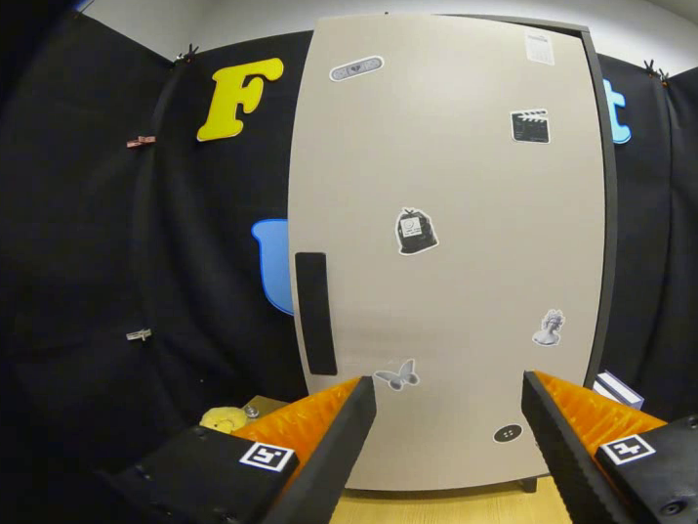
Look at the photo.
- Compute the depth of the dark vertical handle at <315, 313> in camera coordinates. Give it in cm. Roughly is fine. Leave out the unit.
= 32
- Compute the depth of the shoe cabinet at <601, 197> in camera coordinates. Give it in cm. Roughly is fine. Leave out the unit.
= 27
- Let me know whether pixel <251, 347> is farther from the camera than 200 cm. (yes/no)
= No
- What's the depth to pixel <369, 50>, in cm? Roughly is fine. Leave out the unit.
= 29
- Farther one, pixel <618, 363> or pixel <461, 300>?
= pixel <618, 363>
